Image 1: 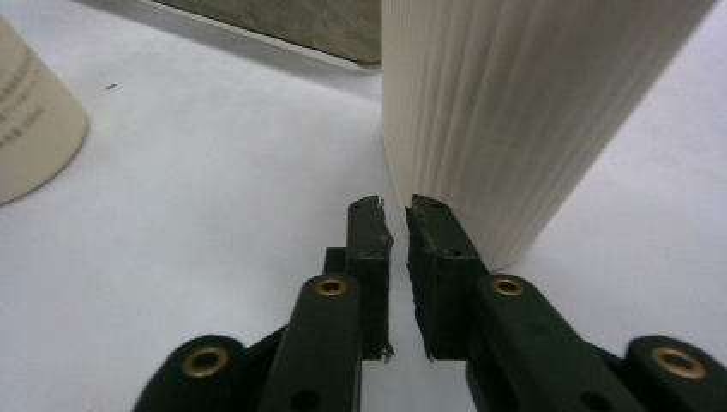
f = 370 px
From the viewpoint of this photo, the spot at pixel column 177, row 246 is 16 centimeters away.
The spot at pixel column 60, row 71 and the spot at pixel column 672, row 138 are 34 centimeters apart.
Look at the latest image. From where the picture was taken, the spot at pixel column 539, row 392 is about 5 centimeters away.
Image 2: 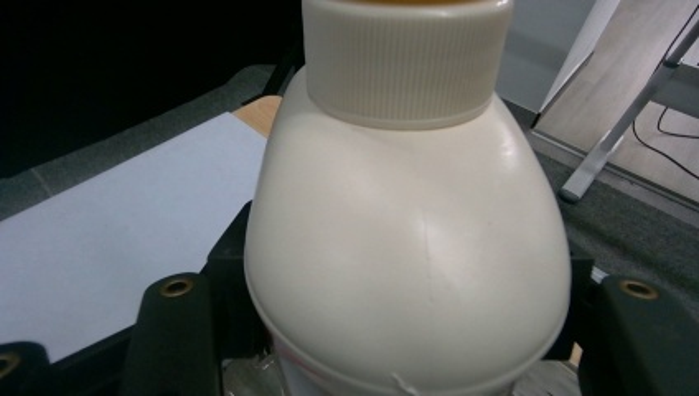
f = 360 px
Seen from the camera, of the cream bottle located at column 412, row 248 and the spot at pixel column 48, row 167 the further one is the spot at pixel column 48, row 167.
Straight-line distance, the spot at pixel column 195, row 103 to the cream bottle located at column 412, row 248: 169 centimeters.
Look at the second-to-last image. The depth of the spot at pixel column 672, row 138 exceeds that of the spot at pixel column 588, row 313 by 4 centimeters.
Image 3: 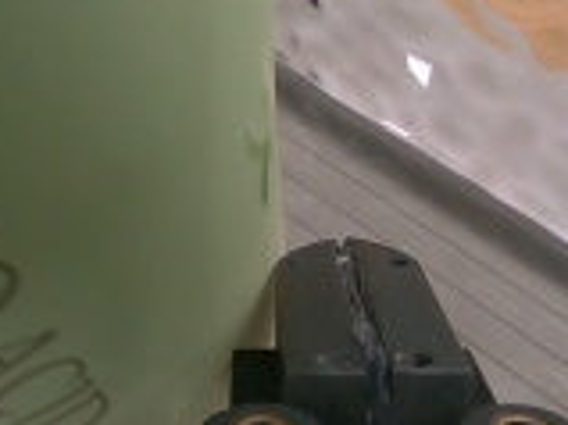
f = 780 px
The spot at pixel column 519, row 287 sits 20 centimeters from the camera.
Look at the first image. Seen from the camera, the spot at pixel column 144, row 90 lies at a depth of 21 centimeters.
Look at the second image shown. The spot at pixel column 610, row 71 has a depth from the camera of 184 centimeters.
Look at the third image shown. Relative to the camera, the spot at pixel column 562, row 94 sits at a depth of 17 centimeters.
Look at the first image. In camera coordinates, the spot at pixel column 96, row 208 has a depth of 17 centimeters.
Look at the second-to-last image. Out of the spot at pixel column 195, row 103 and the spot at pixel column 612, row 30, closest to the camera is the spot at pixel column 195, row 103.
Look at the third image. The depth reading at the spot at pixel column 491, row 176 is 21 centimeters.
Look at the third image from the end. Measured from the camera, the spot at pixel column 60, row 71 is 22 centimeters away.
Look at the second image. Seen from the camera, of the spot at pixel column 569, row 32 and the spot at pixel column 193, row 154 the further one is the spot at pixel column 569, row 32.
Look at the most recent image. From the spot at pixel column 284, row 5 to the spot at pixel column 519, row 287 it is 10 centimeters.
